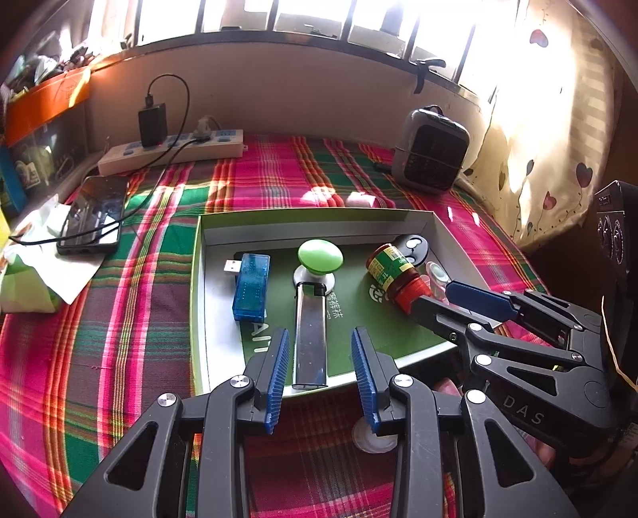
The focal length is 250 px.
**Question:** If the arm is centered on the power strip at pixel [172, 150] and needs to be centered on the silver flat bar at pixel [310, 335], does it move left or right in the camera view?
A. left
B. right
**Answer:** B. right

**Question:** To drag the green-rimmed tray at pixel [195, 303] toward the middle of the image, which side of it do you hold, left or right?
A. left
B. right
**Answer:** B. right

**Question:** Which has less clearance from the photo's bottom edge, the power strip at pixel [172, 150] or the green knob at pixel [320, 257]?
A. the power strip
B. the green knob
**Answer:** B. the green knob

